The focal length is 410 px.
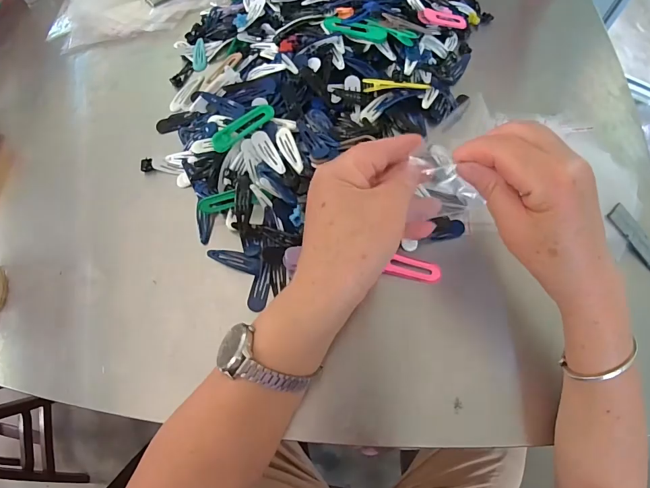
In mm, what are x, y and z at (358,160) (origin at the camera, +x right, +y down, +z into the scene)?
(20, -51, 247)

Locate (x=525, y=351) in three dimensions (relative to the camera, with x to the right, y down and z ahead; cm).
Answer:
(18.6, 9.6, 34.1)

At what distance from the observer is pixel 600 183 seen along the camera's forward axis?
1.076 feet

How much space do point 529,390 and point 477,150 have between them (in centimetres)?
23.7

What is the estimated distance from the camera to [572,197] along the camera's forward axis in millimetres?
189

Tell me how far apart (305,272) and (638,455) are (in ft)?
0.886

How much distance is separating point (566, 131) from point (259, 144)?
0.941 feet

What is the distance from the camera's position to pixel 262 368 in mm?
226

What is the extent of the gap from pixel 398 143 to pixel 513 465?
41.2 cm

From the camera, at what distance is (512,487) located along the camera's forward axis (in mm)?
412

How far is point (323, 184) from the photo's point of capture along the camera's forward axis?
0.801 feet

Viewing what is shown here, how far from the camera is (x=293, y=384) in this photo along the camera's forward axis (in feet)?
0.802

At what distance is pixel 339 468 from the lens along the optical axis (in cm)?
96.2

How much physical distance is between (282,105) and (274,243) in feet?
0.405

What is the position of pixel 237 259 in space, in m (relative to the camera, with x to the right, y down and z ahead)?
(-0.069, 0.012, 0.321)

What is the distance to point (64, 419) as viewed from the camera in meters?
1.026

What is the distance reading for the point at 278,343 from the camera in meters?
0.225
